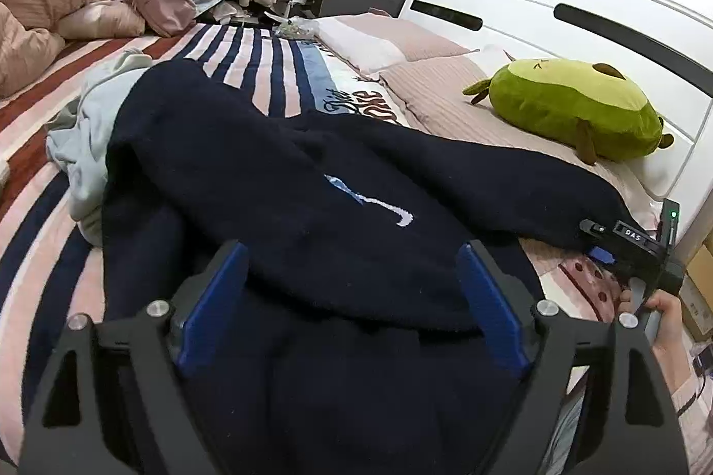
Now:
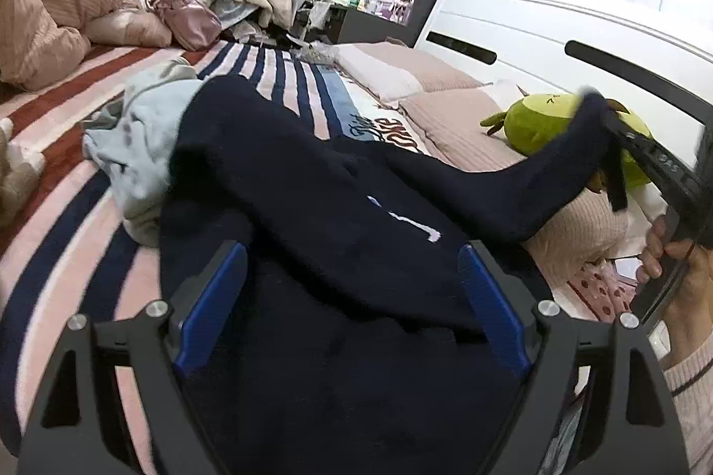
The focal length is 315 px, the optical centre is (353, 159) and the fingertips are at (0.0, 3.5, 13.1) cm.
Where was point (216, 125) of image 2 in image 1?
[149, 117]
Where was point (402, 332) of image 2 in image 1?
[362, 333]
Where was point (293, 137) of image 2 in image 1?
[242, 122]
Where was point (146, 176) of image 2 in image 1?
[88, 175]
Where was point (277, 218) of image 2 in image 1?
[212, 211]
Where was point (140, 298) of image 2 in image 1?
[90, 300]
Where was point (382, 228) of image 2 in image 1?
[346, 212]
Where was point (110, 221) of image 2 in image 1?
[66, 223]
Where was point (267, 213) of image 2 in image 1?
[200, 207]
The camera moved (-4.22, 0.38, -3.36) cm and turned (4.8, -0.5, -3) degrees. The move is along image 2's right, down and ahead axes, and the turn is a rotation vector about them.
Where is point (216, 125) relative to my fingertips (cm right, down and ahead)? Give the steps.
Match in image 1: (149, 117)
Lens distortion: too large to triangulate
Depth ~ 25.1 cm
Right of the camera ~ -11.8 cm
Down from the camera ~ -2.9 cm
Offset = (right, down, depth) - fingertips = (-11.8, -2.9, 25.1) - (0.0, 3.5, 13.1) = (-11.8, -6.4, 12.0) cm
If I closed now, would that point be between the fingertips? no
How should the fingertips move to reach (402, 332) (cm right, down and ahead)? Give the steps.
Match in image 1: (362, 333)
Lens distortion: too large to triangulate
Depth ~ 22.7 cm
Right of the camera ~ 4.0 cm
Down from the camera ~ 14.2 cm
Offset = (right, down, depth) - fingertips = (4.0, 14.2, 22.7) - (0.0, 3.5, 13.1) = (4.0, 10.7, 9.6) cm
If I closed now, would that point be between the fingertips? no
